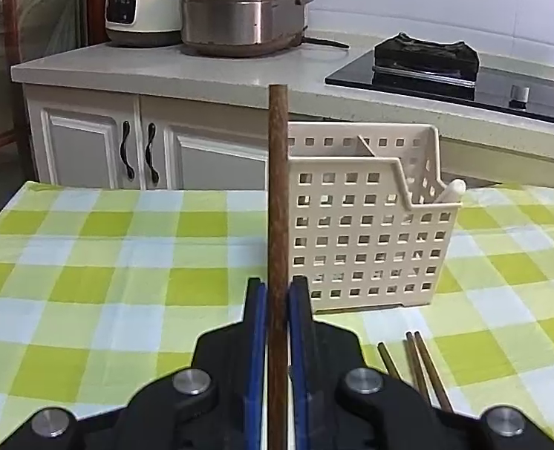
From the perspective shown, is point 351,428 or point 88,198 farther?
point 88,198

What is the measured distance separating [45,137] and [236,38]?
1.759 feet

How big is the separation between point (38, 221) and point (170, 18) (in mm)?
770

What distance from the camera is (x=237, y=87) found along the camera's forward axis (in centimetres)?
74.8

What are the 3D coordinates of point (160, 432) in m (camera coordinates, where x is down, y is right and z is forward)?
(0.033, -0.018, 0.065)

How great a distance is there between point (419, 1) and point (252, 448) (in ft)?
4.119

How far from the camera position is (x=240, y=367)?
0.084 metres

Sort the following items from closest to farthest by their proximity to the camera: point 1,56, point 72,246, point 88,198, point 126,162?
1. point 72,246
2. point 88,198
3. point 126,162
4. point 1,56

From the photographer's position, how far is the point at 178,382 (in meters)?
0.078

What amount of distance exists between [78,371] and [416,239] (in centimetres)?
28.8

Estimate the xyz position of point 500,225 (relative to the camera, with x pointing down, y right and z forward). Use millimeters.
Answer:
(5, 287, 540)

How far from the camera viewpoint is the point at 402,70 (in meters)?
0.845

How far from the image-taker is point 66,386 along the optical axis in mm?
302

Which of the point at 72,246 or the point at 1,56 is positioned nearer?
the point at 72,246

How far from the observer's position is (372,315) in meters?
0.394

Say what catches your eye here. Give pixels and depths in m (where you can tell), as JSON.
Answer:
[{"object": "table", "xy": [73, 286], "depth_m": 0.403}, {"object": "brown chopstick", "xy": [278, 212]}, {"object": "black hob", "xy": [494, 82]}, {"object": "white counter", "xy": [102, 67], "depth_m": 0.887}]

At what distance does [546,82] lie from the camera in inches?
37.04

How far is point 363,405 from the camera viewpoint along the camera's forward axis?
7.3cm
